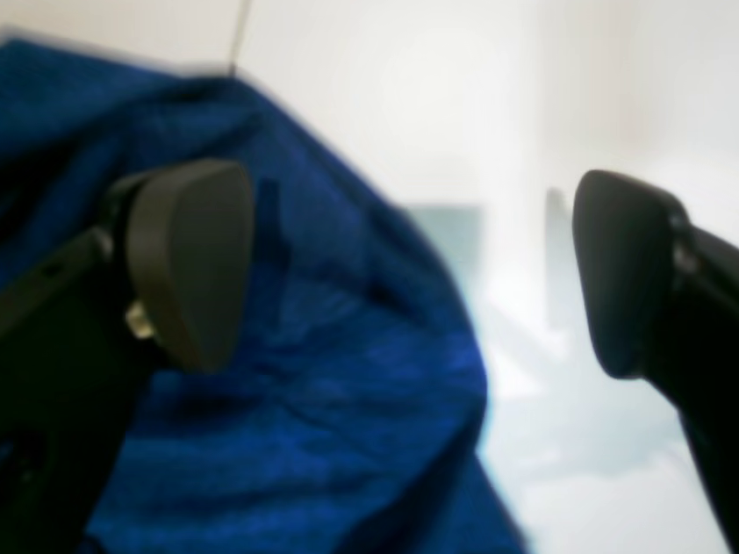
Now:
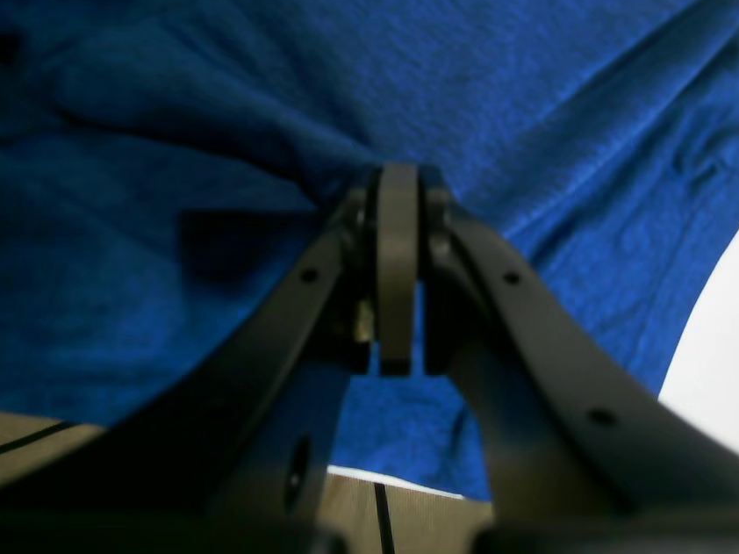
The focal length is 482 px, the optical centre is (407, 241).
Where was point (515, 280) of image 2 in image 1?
on the gripper
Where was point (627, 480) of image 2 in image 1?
on the gripper
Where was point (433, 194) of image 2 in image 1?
moved
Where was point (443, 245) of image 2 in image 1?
moved
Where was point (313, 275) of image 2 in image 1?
on the gripper
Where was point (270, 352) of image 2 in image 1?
on the gripper
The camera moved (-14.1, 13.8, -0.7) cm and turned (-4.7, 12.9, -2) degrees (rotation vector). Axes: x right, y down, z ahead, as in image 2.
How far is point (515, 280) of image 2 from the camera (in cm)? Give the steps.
Same point in image 1: it moves with the camera, so can't triangulate
Depth ~ 8.2 cm
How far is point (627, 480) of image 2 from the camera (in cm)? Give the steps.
Same point in image 1: it moves with the camera, so can't triangulate
Depth ~ 4.9 cm
